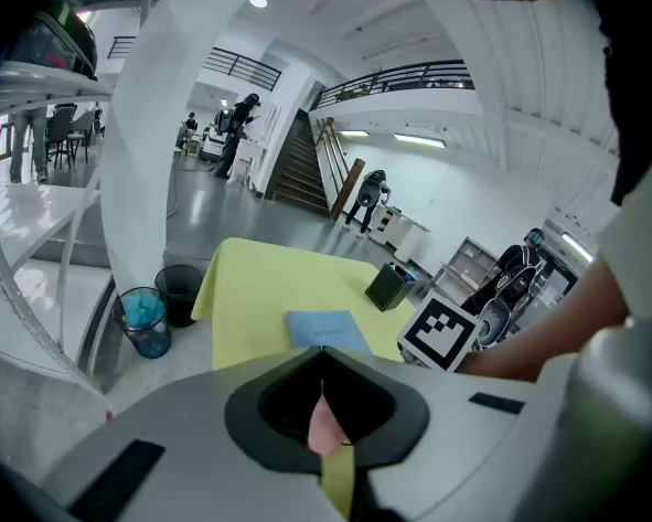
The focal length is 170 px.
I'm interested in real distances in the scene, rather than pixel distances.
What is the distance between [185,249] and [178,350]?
55.3 cm

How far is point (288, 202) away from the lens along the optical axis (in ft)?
8.859

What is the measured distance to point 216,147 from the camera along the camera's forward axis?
3449 millimetres

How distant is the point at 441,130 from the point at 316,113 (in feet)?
12.346

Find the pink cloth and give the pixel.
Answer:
(322,426)

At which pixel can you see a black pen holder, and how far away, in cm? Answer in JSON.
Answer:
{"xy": [388, 285], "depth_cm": 46.0}

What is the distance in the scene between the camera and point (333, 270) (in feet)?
1.760

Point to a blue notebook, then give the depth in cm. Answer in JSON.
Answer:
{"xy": [327, 328], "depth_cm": 30.3}

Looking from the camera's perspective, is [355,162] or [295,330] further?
[355,162]

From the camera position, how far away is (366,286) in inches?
21.67

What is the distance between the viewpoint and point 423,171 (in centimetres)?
291.6

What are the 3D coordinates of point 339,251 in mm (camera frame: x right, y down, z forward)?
(159, -119, 1985)

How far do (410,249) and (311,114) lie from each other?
5.151m

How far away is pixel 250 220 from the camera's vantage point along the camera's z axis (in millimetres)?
1577

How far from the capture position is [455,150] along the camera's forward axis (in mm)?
2398

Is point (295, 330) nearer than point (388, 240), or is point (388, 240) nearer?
point (295, 330)

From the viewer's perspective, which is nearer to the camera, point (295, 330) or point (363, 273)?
point (295, 330)

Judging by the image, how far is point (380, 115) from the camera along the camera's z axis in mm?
2678

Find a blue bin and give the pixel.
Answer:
(143, 321)

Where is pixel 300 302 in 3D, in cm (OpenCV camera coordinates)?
(-5.4, 9.0, 34.8)

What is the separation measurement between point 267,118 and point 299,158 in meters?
1.055
